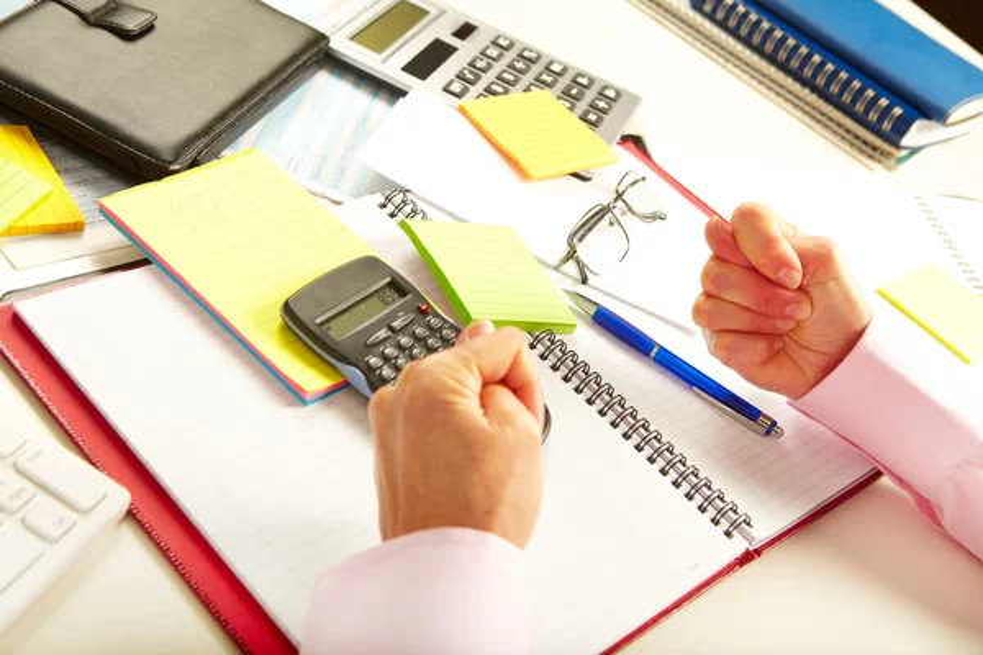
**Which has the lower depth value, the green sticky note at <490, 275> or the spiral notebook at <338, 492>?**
The spiral notebook.

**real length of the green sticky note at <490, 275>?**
8.4 centimeters.

